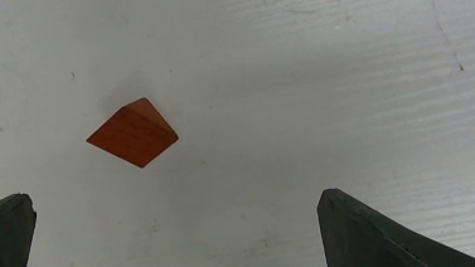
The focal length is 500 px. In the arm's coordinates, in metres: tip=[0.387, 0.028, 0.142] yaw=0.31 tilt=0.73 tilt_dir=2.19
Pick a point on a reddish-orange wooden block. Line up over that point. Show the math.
Reddish-orange wooden block: pixel (135, 134)
Spot straight below the gripper: (241, 134)
Gap right in the picture ≈ -0.052 m
Gap up in the picture ≈ 0.001 m
Picture right, in the arm's axes = (cos(yaw), sin(yaw)) = (cos(0.31), sin(0.31)) = (0.952, 0.305)
Picture up, in the arm's axes = (-sin(yaw), cos(yaw)) = (-0.305, 0.952)
Move = gap right * picture right + gap up * picture up = -0.052 * (0.952, 0.305) + 0.001 * (-0.305, 0.952) = (-0.050, -0.015) m
New position = tip + move = (0.387, 0.028) + (-0.050, -0.015) = (0.337, 0.013) m
Distance to move = sqrt((-0.050)^2 + (-0.015)^2) = 0.052 m
Already lined up (within 0.02 m)? 0.052 >= 0.02, so no
